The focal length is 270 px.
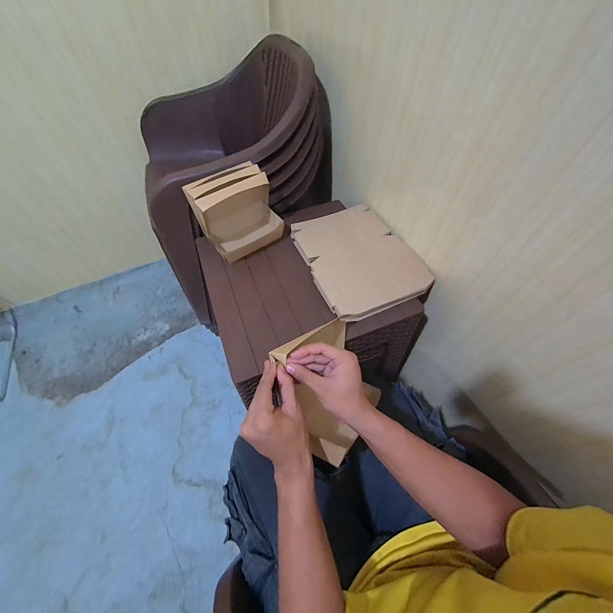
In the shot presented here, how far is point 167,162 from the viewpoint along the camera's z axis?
1.037 metres

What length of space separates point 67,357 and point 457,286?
5.034 feet

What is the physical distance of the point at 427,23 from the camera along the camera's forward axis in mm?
469

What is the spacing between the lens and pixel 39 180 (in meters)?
1.067

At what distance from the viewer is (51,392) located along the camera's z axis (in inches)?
44.08

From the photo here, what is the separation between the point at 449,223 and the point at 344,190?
42.4 centimetres

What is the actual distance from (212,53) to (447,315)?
1215mm

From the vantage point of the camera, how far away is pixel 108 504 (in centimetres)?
90.5

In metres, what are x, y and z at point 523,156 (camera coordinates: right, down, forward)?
(0.310, -0.214, 0.393)

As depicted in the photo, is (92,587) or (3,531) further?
(3,531)

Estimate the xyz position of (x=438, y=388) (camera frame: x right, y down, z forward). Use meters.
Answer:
(0.387, 0.242, 0.805)

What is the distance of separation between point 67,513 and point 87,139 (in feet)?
4.306

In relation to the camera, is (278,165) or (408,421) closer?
(408,421)

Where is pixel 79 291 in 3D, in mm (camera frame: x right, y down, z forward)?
(-1152, -75, 1391)

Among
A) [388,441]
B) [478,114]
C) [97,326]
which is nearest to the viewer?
[388,441]

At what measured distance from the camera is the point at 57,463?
97.5 cm

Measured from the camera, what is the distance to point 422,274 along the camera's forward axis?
64.8 centimetres

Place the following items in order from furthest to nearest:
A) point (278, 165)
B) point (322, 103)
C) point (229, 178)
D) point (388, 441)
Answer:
1. point (322, 103)
2. point (278, 165)
3. point (229, 178)
4. point (388, 441)

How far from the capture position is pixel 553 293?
0.423 m

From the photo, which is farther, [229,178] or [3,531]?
[3,531]

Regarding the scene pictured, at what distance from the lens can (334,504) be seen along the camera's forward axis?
53.8cm

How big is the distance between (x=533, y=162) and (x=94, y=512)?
4.692ft

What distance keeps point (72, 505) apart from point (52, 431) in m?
0.297
